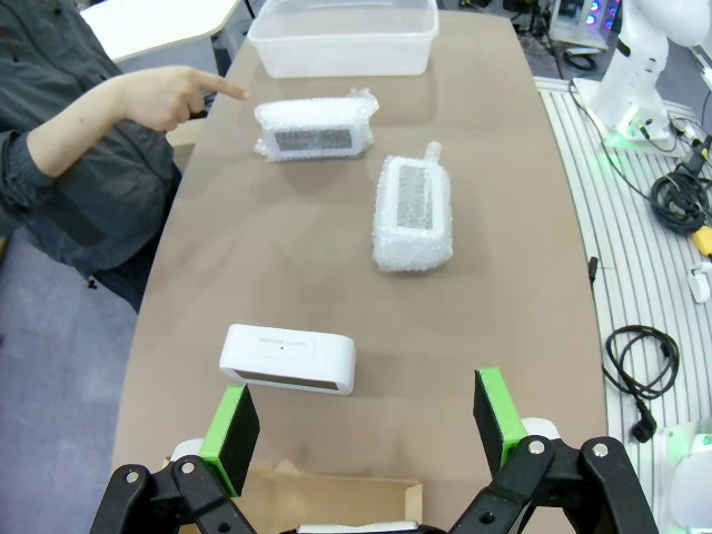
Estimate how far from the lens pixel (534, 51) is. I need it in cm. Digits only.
207.2
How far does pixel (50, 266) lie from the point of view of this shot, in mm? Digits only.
1687
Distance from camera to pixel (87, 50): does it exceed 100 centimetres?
No
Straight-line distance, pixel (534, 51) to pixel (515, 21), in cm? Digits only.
24.1
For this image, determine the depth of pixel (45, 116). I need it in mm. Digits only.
409
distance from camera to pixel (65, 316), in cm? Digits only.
155.5
